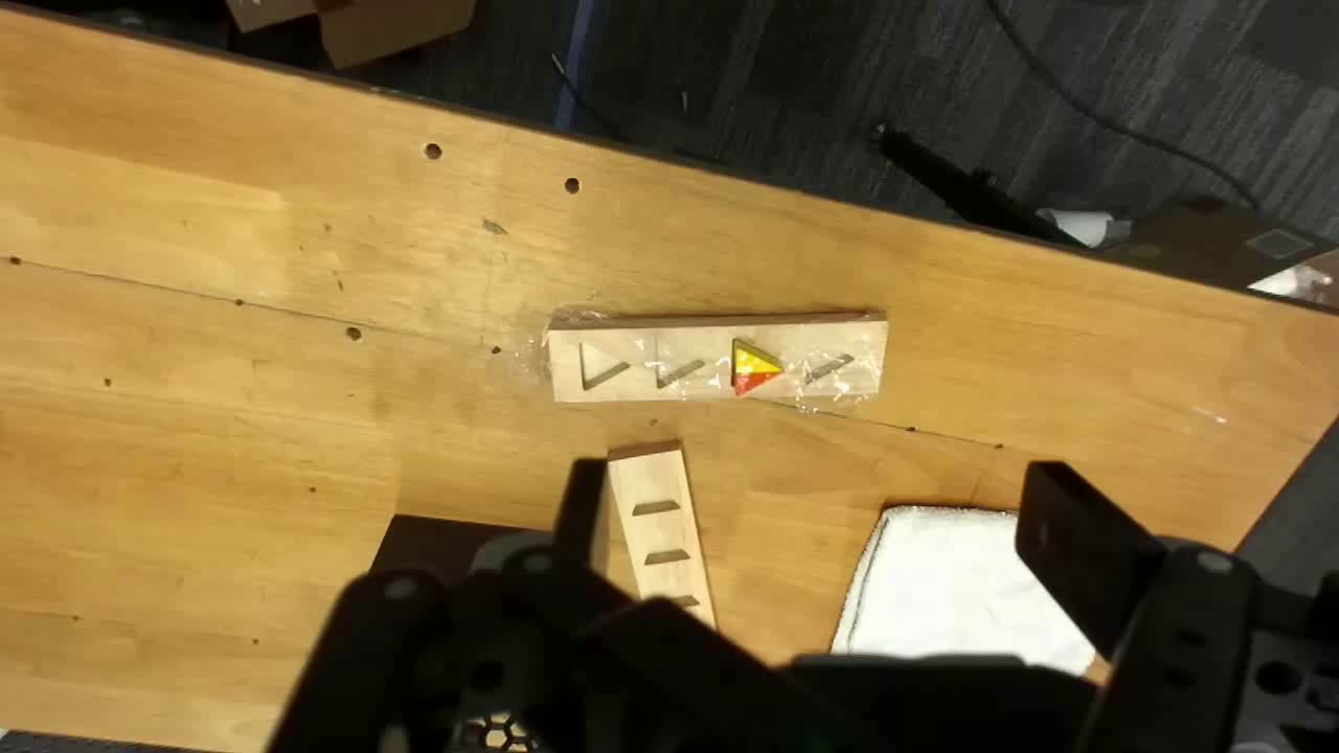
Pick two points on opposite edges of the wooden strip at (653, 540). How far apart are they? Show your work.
Actual size ≈ 5.3 cm
Edges: (627, 546), (697, 531)
Size in pixels = sqrt((697 - 627)^2 + (546 - 531)^2) = 72 px
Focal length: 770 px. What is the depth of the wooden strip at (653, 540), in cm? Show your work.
Distance from the camera = focal length * actual size / size in pixels = 770 * 5.3 / 72 = 56.7 cm
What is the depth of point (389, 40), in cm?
112.2
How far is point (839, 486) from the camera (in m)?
0.564
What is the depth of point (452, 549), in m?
0.542
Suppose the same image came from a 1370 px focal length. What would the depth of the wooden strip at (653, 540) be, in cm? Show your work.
Distance from the camera = focal length * actual size / size in pixels = 1370 * 5.3 / 72 = 100.8 cm
